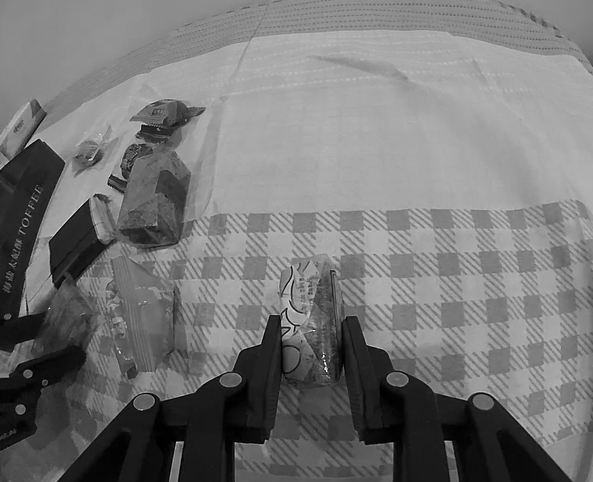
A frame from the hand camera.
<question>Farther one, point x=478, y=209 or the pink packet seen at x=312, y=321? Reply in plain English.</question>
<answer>Point x=478, y=209 is further away.</answer>
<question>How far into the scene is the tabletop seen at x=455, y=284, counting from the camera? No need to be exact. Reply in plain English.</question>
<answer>Depth: 133 mm.</answer>
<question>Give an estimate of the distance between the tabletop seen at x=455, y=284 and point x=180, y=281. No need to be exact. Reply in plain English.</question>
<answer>I get 155 mm.</answer>
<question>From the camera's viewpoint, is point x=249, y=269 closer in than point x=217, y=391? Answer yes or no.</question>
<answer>no</answer>
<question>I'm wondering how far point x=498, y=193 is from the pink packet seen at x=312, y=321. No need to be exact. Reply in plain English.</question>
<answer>They're about 146 mm apart.</answer>
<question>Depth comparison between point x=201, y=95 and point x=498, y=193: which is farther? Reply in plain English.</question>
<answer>Point x=201, y=95 is further.</answer>
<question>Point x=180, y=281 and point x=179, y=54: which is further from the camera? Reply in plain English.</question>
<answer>Point x=179, y=54 lies farther out.</answer>
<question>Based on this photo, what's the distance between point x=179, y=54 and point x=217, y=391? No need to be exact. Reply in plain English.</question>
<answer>Close to 413 mm.</answer>
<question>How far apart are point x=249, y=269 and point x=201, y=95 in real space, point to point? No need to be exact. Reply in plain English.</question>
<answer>Roughly 197 mm in a straight line.</answer>
